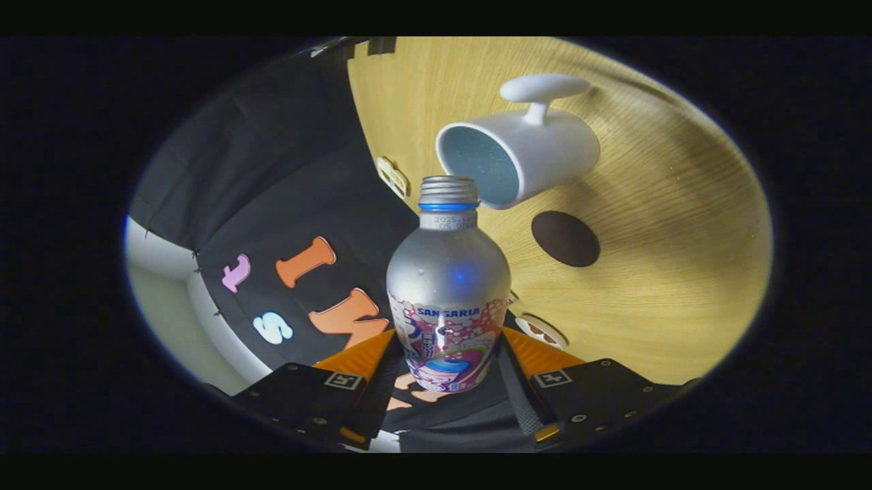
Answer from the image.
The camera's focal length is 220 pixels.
### Taking image rows numbered from the bottom, is the row of the white cup minus the row of the bottle located at (449,278) negative or positive?
A) positive
B) negative
A) positive

### In a top-to-bottom list of what's in the photo, would the white cup be placed ahead of the bottle located at (449,278)?
A) no
B) yes
B) yes

